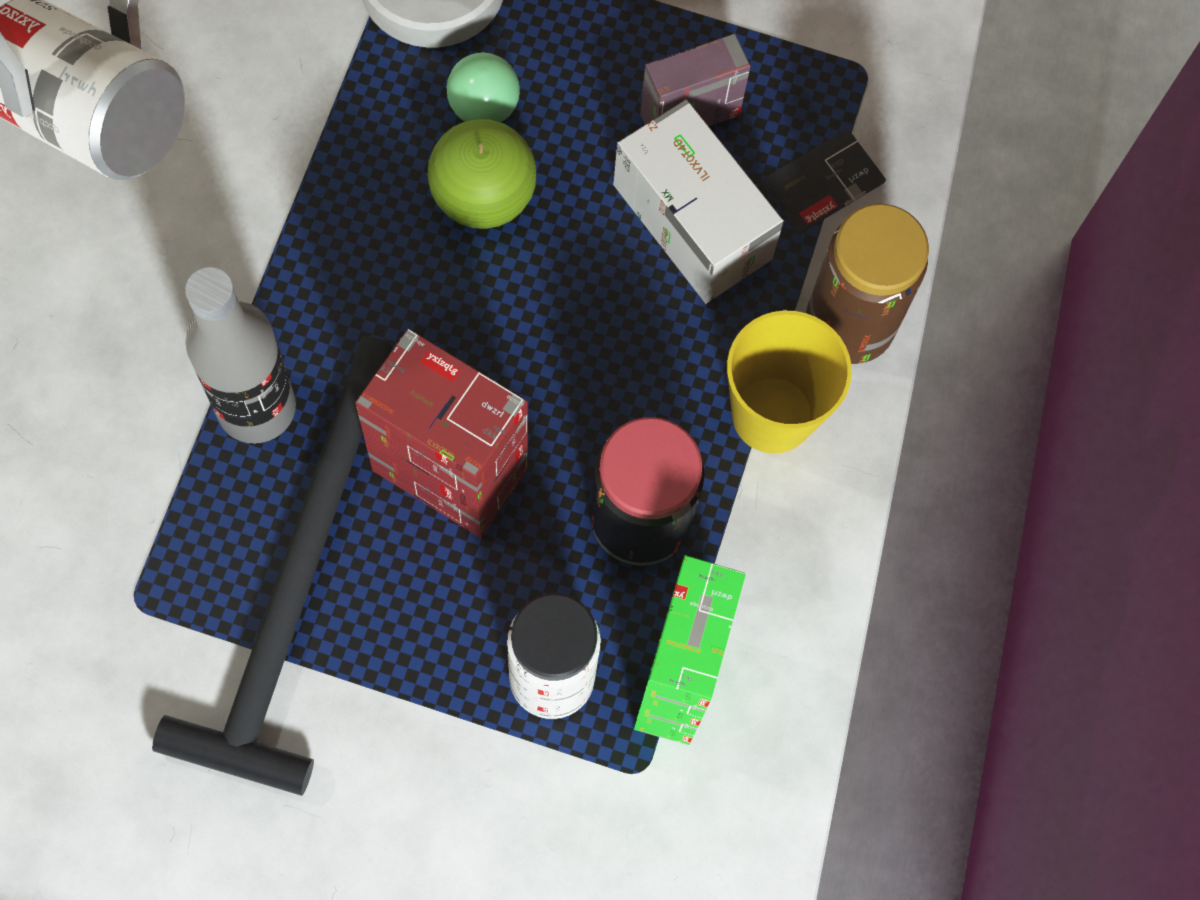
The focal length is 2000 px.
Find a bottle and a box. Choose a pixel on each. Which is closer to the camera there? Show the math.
Bottle: at (237, 360), depth ~ 134.5 cm
Box: at (698, 81), depth ~ 150.3 cm
Compare the depths: 134.5 < 150.3
Answer: bottle
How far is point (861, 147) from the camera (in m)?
1.582
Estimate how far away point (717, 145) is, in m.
1.496
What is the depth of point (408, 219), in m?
1.551
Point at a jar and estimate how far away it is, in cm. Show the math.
Location: (646, 491)
Edges: (594, 476), (696, 505)
Span in the image = sqrt((696 - 594)**2 + (505 - 476)**2) = 106 px
Physical span ~ 7.4 cm
Distance from the camera = focal length * physical span / span in the image = 2000 * 7.4 / 106 = 139.6 cm
